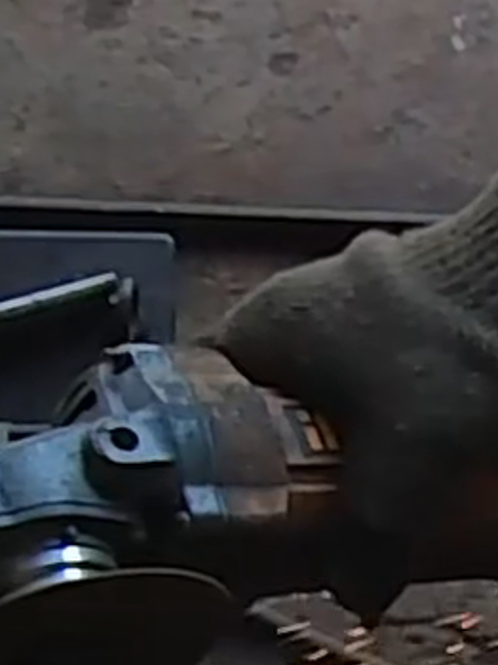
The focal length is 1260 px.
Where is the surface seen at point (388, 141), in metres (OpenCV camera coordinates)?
(0.150, -0.203, 1.392)

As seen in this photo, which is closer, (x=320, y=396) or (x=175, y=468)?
(x=175, y=468)

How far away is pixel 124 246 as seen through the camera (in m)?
0.735

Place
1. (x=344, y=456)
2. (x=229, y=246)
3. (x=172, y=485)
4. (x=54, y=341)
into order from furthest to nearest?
1. (x=229, y=246)
2. (x=54, y=341)
3. (x=344, y=456)
4. (x=172, y=485)

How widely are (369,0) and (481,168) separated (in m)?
0.251

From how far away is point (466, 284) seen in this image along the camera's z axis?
0.362 metres

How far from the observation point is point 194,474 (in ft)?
1.060

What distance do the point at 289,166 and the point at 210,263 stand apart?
6.03 inches

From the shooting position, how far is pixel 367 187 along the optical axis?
4.360 feet

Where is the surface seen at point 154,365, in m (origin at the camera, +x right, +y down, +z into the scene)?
(-0.026, 0.009, 0.345)

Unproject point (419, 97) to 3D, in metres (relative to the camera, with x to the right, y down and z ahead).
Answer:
(0.185, -0.253, 1.418)

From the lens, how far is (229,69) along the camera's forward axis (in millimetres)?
1429

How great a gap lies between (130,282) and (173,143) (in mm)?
696

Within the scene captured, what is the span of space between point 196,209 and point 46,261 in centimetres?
60.5

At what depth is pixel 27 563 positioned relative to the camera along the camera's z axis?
0.985ft

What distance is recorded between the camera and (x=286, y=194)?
1.338 meters

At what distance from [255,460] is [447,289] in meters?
0.076

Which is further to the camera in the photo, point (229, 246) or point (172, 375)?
point (229, 246)

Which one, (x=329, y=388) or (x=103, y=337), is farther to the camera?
(x=103, y=337)

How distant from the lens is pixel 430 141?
1391mm

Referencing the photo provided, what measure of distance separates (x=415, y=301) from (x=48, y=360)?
37.6cm

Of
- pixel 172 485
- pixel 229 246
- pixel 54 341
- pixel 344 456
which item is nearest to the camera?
pixel 172 485

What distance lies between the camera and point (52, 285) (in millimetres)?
709
